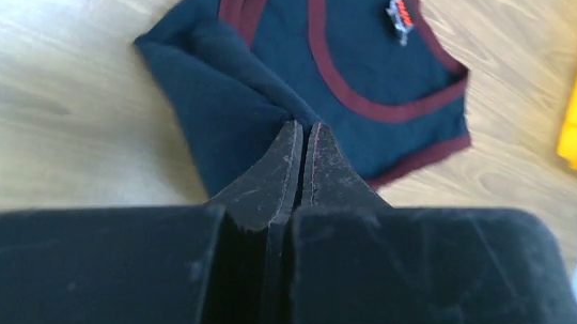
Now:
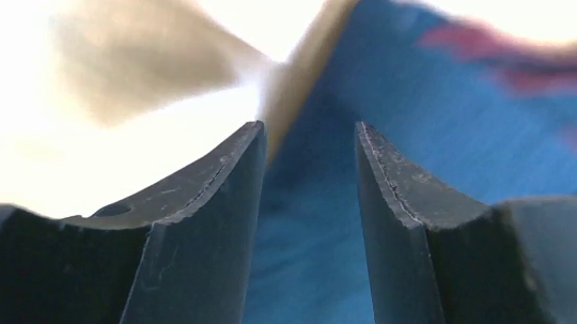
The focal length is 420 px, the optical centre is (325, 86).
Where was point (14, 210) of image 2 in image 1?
on the gripper
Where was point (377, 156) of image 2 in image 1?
on the gripper
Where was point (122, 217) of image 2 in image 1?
on the gripper
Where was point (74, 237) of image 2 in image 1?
on the gripper
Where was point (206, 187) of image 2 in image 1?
on the gripper
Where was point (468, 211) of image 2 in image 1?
on the gripper
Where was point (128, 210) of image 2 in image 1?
on the gripper
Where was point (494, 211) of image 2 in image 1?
on the gripper
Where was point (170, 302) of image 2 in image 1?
on the gripper
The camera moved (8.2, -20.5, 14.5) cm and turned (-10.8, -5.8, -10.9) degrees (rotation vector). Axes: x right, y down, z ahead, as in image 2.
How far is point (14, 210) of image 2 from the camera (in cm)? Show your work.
Same point in image 1: it moves with the camera, so can't triangulate
Depth ≈ 3.6 cm
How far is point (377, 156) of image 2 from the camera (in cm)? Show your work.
Same point in image 1: it moves with the camera, so can't triangulate
Depth ≈ 10.8 cm
